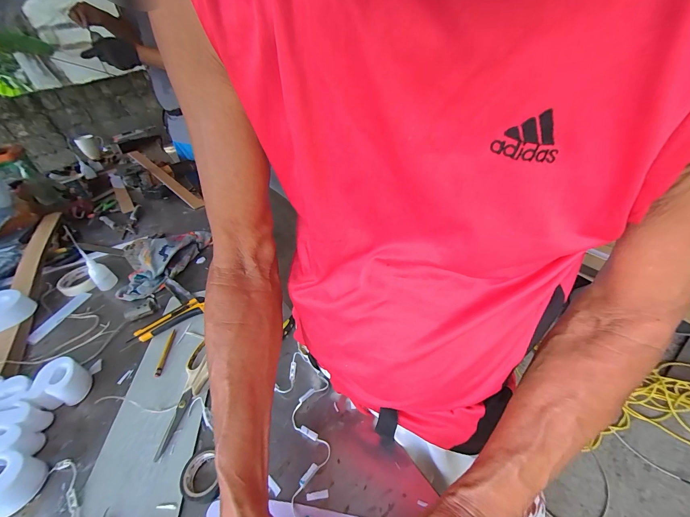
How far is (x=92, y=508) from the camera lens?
0.365m

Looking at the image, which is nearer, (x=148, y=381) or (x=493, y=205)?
(x=493, y=205)

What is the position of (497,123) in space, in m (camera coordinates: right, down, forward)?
(0.077, -0.069, 0.149)

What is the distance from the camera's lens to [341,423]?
0.408 meters

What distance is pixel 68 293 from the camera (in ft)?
2.356

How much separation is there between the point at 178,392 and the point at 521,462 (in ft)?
1.579

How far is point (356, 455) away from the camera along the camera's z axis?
1.233ft

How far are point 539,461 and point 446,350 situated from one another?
12.3 cm

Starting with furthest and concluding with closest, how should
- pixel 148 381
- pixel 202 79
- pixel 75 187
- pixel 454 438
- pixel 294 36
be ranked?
pixel 75 187
pixel 148 381
pixel 454 438
pixel 202 79
pixel 294 36

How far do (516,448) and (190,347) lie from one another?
1.739 ft

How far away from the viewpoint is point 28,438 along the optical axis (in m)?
0.422

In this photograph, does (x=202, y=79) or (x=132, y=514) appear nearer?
(x=202, y=79)

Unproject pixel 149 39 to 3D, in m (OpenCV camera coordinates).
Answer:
(-0.925, -1.038, 1.393)

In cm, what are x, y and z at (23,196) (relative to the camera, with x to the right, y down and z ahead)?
(-118.5, -22.8, 108.4)

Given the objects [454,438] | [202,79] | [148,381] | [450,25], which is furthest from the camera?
[148,381]

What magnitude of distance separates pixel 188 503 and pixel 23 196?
4.399 ft

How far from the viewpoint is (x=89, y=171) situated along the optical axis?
1390 millimetres

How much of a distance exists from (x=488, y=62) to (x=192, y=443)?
52.2cm

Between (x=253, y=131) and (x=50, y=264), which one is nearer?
(x=253, y=131)

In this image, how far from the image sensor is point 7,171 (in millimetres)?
1228

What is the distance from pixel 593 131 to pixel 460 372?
212 millimetres

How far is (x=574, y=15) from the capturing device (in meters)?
0.119

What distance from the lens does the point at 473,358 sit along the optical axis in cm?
26.8
